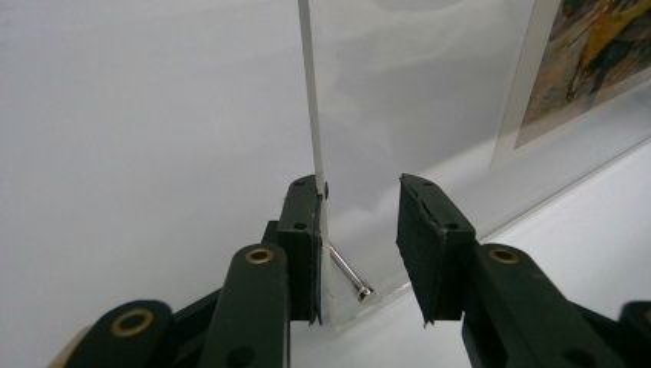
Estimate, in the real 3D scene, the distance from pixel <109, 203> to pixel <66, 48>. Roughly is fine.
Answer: 14 cm.
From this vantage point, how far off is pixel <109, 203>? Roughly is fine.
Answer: 17 cm.
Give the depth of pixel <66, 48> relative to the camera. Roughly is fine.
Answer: 23 cm.
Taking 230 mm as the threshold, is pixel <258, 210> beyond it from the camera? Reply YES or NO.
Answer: NO.
